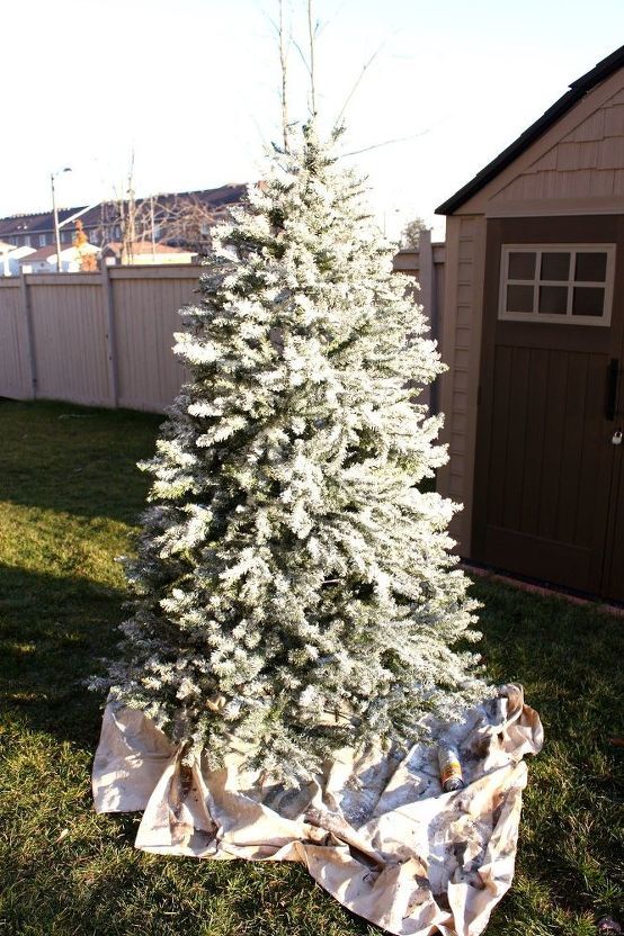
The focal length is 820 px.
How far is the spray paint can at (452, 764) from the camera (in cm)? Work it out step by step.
Edges: (446, 743), (452, 791)
Physical size ~ 20.0 cm
Size in the image = sqrt((452 - 446)**2 + (791 - 743)**2) = 48 px
Distance from the camera = focal length * physical size / size in the image = 820 * 20.0 / 48 = 341.7 cm
